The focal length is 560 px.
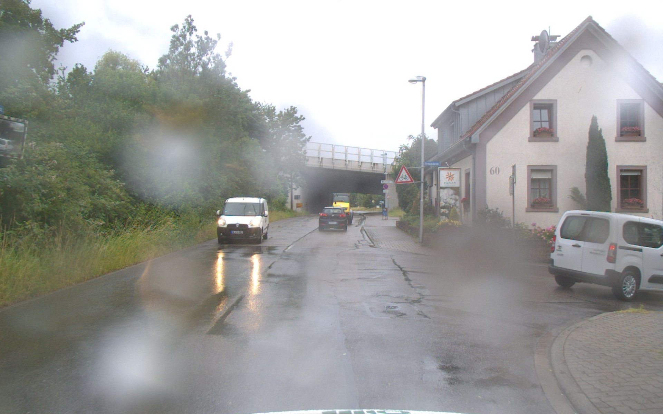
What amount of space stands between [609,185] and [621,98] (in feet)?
12.8

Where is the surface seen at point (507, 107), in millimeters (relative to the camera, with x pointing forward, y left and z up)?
(23298, -7142, 3835)

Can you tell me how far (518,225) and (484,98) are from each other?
6.92 metres

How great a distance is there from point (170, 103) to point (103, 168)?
37.9 feet

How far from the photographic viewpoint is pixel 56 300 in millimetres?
9969

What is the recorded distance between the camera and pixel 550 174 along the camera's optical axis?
75.4 ft

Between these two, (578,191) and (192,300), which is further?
(578,191)

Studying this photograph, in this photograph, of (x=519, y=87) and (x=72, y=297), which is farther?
(x=519, y=87)

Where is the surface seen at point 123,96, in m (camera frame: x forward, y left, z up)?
(28.10, 10.77, 5.16)

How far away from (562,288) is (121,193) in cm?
1192

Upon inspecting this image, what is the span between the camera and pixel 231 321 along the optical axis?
7.18 meters

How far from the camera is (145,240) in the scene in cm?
1479

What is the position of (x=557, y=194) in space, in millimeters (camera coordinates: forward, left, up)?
(23222, -9180, 379)

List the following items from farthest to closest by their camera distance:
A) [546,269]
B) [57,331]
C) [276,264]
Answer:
[276,264]
[546,269]
[57,331]

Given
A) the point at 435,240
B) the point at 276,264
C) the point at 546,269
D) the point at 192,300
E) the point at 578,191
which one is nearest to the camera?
the point at 192,300

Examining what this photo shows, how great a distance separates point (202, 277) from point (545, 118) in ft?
65.2

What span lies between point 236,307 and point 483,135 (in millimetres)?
17554

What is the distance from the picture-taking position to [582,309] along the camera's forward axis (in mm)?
9556

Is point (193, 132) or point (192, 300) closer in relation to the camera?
point (192, 300)

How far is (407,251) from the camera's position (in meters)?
19.8

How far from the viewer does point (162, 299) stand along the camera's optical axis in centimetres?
875

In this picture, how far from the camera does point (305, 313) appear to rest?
784 cm

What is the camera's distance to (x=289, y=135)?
250 ft
